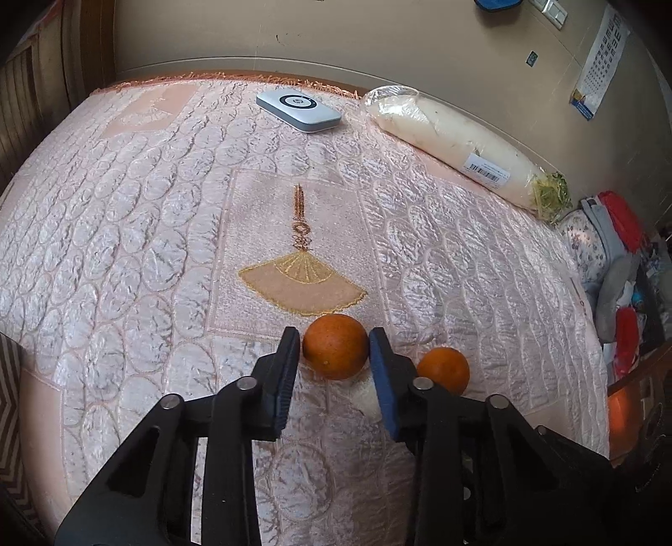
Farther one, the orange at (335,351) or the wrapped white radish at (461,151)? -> the wrapped white radish
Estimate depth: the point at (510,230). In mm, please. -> approximately 252 mm
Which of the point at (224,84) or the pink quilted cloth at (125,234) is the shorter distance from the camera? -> the pink quilted cloth at (125,234)
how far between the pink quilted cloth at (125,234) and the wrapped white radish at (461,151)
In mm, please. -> approximately 328 mm
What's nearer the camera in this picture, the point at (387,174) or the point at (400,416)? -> the point at (400,416)
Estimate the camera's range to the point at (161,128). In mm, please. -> approximately 196 mm
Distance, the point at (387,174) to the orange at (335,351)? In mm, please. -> approximately 186 mm
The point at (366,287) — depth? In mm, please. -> approximately 163 mm
